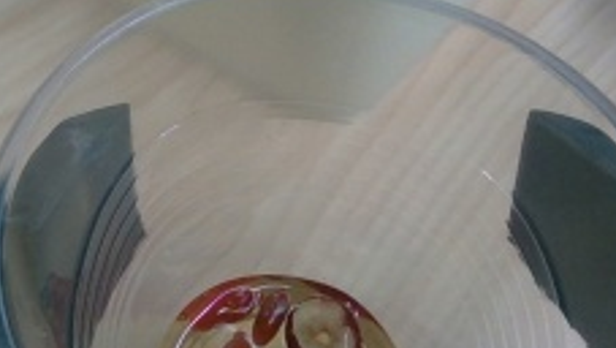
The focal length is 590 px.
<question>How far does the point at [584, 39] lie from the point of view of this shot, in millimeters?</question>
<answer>260 mm</answer>
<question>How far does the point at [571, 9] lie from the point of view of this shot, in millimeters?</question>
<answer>273 mm</answer>
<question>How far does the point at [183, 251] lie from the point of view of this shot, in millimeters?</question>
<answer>164 mm</answer>
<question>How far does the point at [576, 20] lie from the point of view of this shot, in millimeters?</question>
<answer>268 mm</answer>
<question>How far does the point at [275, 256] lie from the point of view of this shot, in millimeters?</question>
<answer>174 mm</answer>
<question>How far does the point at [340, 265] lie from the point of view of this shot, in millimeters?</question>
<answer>175 mm</answer>
